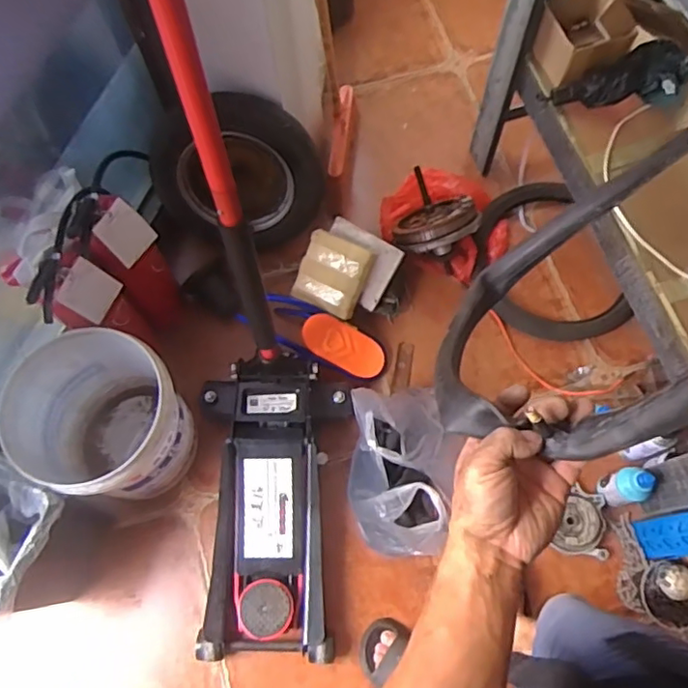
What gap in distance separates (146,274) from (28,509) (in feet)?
1.636

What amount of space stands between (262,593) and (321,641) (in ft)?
0.468

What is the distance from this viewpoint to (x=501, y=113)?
1.375m

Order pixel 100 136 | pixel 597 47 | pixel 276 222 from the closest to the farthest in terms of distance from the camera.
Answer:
pixel 597 47 → pixel 100 136 → pixel 276 222

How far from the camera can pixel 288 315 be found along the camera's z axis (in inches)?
58.26

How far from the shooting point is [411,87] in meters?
1.656

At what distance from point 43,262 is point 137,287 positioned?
0.600 ft

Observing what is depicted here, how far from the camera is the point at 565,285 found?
57.32 inches

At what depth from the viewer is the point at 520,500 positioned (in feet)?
1.405

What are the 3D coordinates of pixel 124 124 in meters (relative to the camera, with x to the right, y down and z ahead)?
(-0.493, -0.493, 1.336)

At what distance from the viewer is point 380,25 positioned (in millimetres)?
1701

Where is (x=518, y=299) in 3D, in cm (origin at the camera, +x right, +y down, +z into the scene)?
(41.9, -10.8, 143.3)

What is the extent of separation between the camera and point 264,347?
1182 millimetres

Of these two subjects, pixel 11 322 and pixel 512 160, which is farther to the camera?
pixel 512 160

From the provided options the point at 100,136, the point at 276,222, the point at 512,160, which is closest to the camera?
the point at 100,136

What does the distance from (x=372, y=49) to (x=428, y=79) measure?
197mm

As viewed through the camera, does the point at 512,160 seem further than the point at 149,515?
Yes

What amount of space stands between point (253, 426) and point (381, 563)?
399 millimetres

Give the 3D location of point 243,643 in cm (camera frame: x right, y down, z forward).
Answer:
(-19.3, 57.3, 114.2)

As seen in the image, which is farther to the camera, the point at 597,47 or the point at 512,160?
the point at 512,160

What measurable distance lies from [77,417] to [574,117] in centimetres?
118.3

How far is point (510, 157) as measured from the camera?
158.3 cm

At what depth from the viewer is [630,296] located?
1081mm
